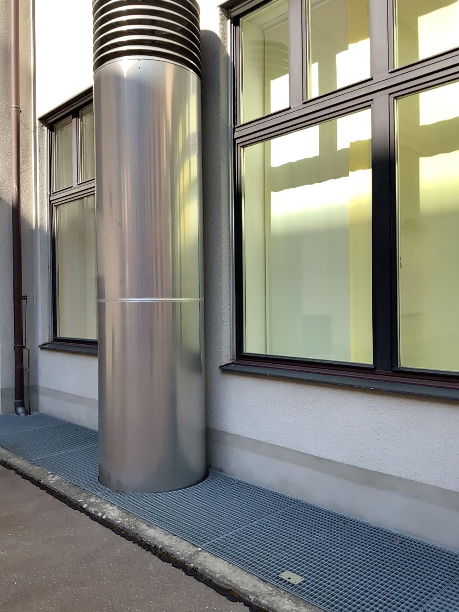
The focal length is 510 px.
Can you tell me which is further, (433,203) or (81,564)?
(433,203)

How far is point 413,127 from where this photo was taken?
3.33 m

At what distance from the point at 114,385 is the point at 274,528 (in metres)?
1.40

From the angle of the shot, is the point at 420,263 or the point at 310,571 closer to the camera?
the point at 310,571

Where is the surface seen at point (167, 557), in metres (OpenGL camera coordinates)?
(-0.33, -1.32, -2.67)

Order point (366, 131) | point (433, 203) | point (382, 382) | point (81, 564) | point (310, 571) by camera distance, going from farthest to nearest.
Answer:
1. point (366, 131)
2. point (433, 203)
3. point (382, 382)
4. point (81, 564)
5. point (310, 571)

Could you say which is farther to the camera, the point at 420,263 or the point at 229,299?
the point at 229,299

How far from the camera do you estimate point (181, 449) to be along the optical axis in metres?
3.61

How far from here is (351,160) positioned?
3.75 m

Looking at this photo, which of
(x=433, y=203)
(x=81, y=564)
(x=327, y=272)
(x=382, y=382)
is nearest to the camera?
(x=81, y=564)

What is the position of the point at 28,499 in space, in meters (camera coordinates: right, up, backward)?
(-1.37, -1.32, -3.47)

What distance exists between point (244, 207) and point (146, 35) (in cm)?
141

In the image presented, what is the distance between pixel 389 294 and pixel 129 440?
1977 mm

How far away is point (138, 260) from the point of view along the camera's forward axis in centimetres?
352

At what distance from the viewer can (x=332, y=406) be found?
3258 millimetres

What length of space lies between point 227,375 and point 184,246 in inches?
41.0

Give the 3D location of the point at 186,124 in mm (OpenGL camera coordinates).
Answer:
(-326, 1333, -3799)

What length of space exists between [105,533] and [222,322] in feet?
5.70

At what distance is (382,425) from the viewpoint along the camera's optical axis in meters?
3.00

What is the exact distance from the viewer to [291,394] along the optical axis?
138 inches

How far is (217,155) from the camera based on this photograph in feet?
13.4

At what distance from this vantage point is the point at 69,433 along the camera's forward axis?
491cm

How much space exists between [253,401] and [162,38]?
265 centimetres
